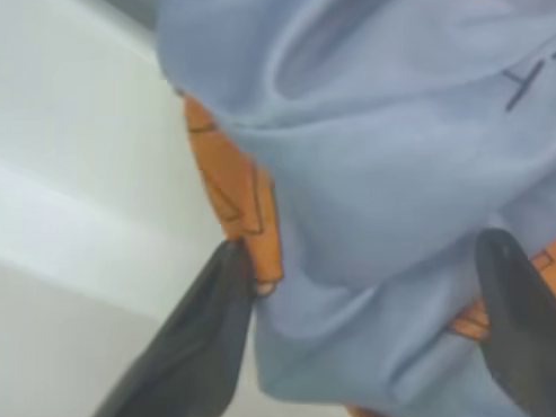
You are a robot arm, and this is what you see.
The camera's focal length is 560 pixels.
Euclidean the surface at (151, 245)–the surface at (72, 378): 0.100 metres.
the surface at (72, 378) camera depth: 0.235 metres.
sensor-to-surface at (174, 175) distance: 0.143 metres.
closer one (the surface at (144, 51), the surface at (377, 234)): The surface at (377, 234).
